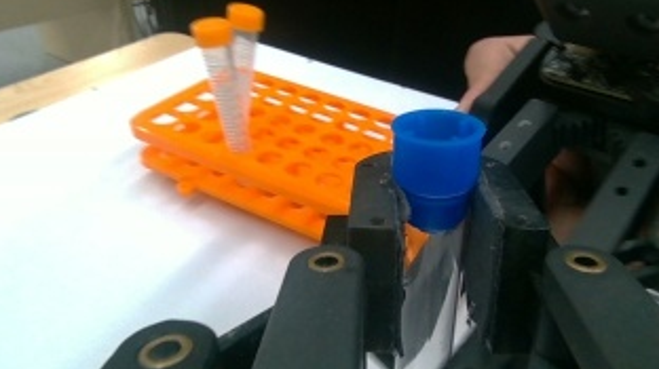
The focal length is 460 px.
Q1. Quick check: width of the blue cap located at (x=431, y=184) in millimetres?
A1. Best guess: 16 millimeters.

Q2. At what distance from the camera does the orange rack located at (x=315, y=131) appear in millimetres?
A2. Close to 334 millimeters.

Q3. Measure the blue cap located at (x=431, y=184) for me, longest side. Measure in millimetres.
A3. around 24 millimeters

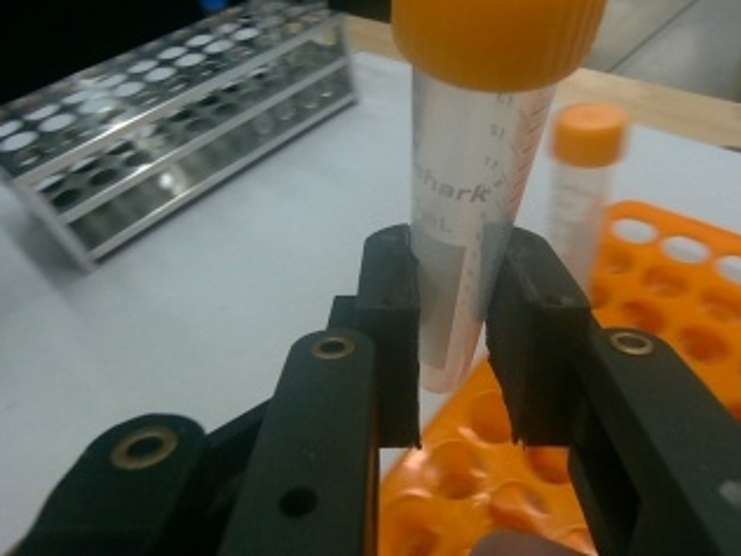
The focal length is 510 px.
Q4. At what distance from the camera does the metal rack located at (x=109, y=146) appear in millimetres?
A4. Close to 303 millimeters.

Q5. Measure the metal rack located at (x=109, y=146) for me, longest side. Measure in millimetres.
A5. around 238 millimeters

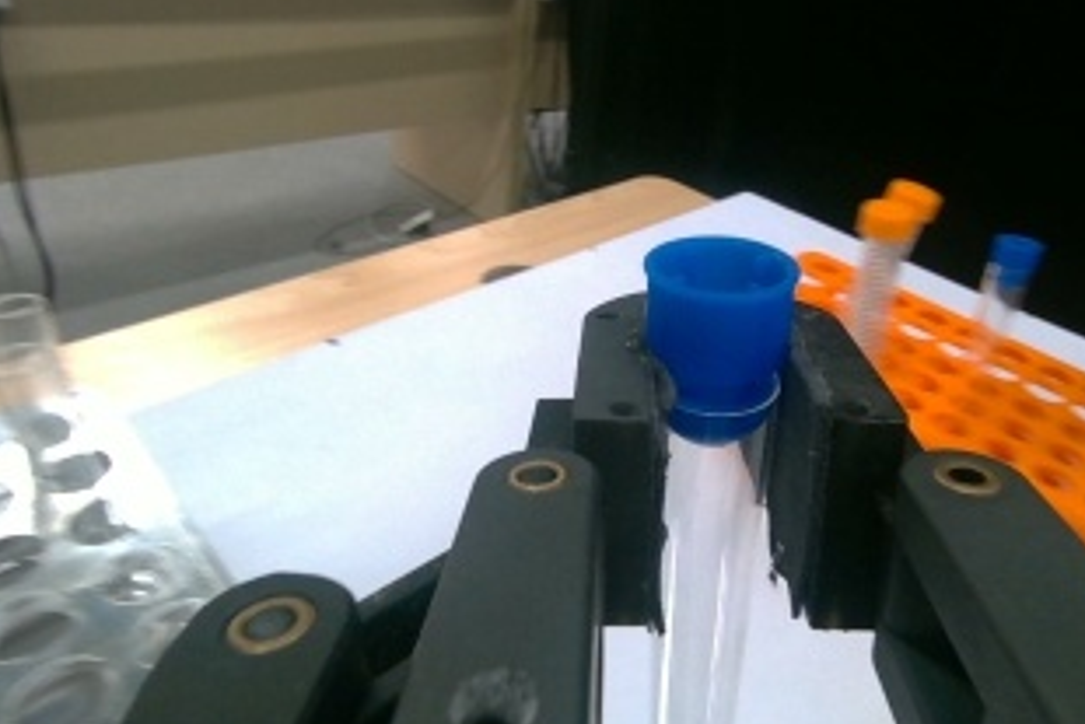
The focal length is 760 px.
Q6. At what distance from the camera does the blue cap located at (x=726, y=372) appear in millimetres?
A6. Close to 90 millimeters.

